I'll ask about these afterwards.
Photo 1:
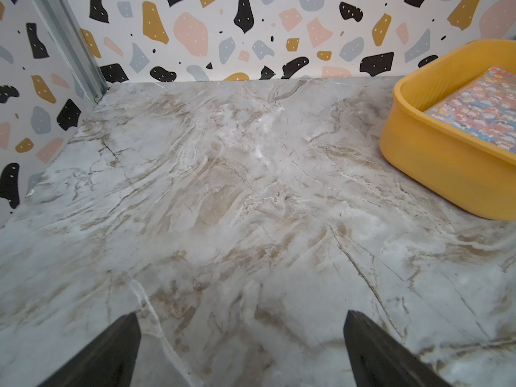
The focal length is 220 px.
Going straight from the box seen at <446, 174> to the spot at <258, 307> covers 196 mm.
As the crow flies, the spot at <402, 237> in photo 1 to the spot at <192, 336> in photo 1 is 187 mm.
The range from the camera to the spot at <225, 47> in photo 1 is 382 mm.
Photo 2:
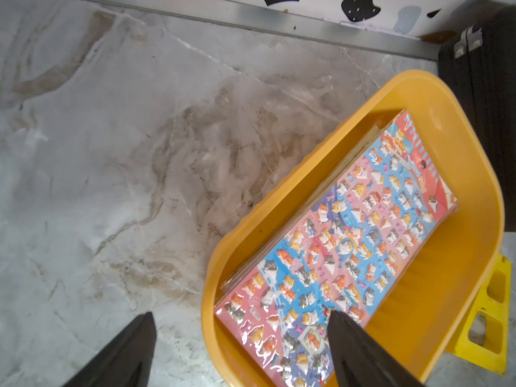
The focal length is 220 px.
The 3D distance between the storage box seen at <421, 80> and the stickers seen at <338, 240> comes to 126 mm.
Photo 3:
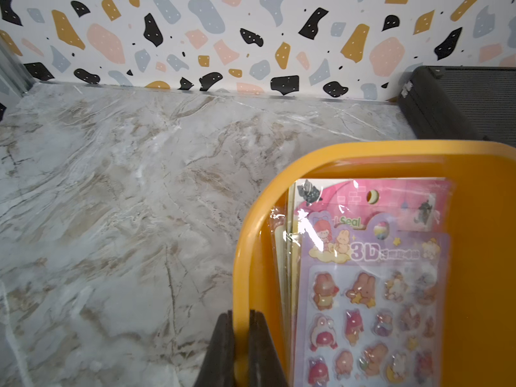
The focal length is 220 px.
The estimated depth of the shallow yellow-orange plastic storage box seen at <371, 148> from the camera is 99 mm.
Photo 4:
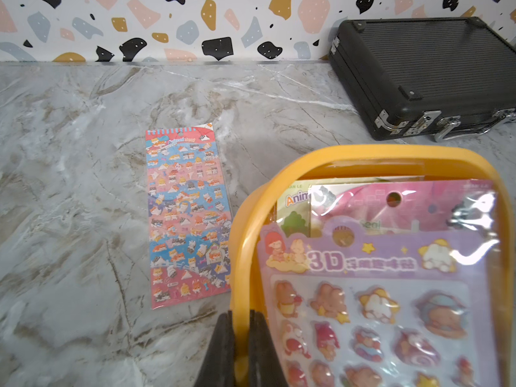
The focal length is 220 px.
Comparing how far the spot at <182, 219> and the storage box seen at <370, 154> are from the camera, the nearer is the storage box seen at <370, 154>.
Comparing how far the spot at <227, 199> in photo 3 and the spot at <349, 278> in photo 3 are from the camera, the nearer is the spot at <349, 278> in photo 3.
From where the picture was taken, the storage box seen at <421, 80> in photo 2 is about 172 mm away.
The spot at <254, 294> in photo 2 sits 144 mm from the camera.
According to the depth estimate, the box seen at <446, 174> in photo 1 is 206 mm from the camera.
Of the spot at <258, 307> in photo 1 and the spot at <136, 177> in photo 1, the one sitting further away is the spot at <136, 177> in photo 1.
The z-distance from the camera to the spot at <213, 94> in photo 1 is 354 mm.
